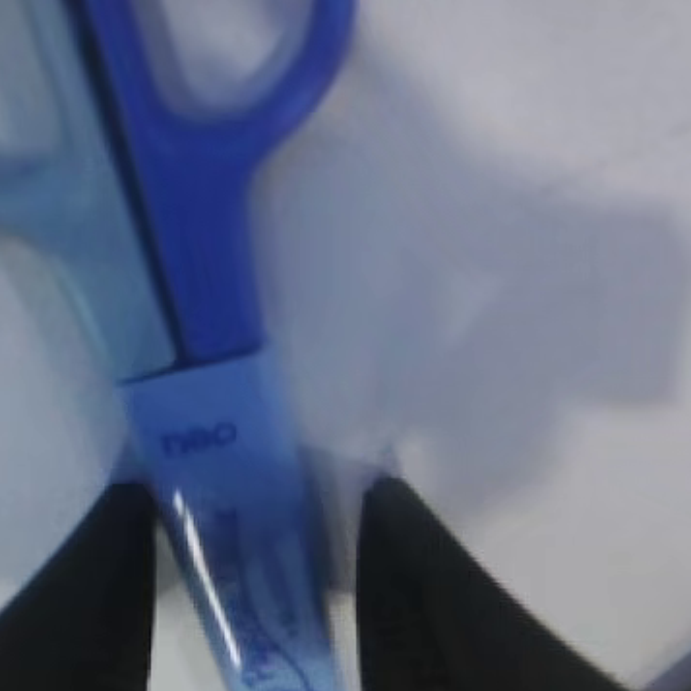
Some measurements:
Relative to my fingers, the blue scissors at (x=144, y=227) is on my left.
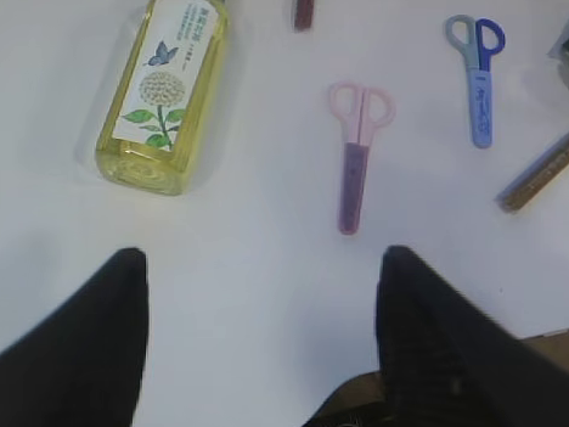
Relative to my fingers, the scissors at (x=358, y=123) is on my right.
